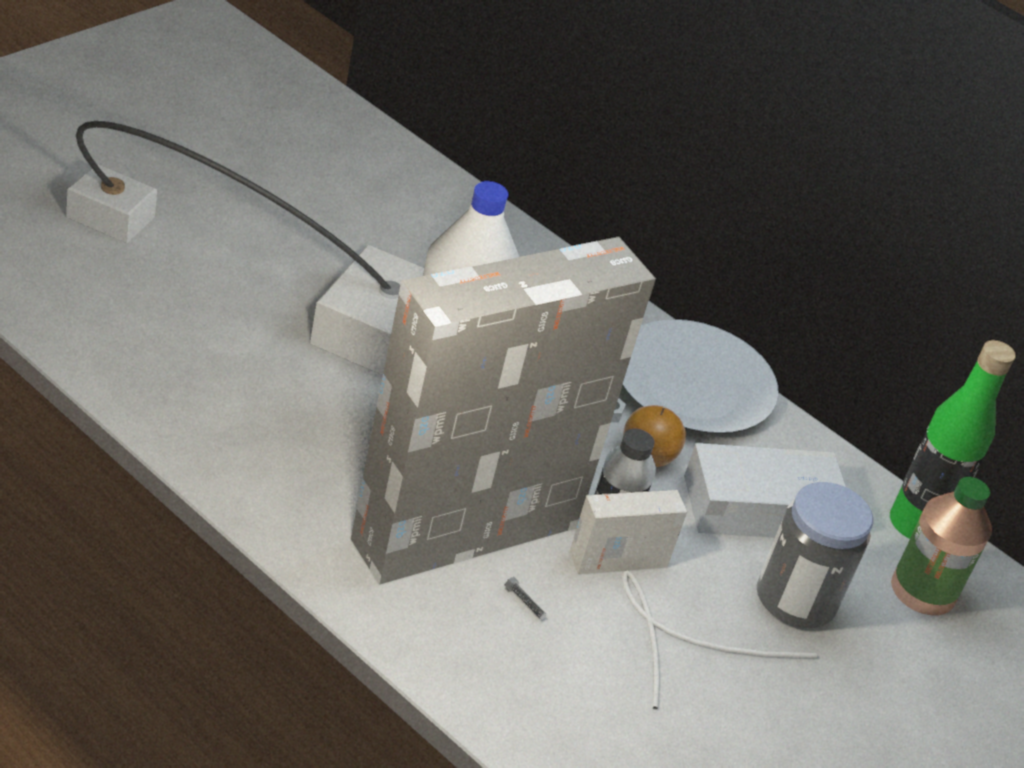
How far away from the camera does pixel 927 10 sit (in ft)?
6.749

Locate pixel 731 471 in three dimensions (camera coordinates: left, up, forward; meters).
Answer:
(-0.215, -0.086, 1.834)

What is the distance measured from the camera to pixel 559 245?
2138 mm

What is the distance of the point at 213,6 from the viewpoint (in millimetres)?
2377

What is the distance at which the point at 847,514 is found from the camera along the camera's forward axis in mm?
1704

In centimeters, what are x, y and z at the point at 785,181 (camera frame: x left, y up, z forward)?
(-33.3, 24.7, 228.4)

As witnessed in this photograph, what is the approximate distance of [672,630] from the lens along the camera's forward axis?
171.9 cm

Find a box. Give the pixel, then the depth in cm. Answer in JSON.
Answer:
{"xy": [496, 404], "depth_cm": 160.7}

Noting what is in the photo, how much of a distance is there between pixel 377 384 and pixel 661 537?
1.132 ft

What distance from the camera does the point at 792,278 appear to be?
7.665 feet

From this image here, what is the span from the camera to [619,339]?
1634 mm

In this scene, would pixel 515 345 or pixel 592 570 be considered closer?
pixel 515 345

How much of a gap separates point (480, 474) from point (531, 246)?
52.3 cm

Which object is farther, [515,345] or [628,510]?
[628,510]

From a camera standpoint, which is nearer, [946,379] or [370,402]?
[370,402]

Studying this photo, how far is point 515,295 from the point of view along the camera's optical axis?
1546 millimetres

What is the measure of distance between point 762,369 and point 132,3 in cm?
188.4

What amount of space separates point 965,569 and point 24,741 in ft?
3.700
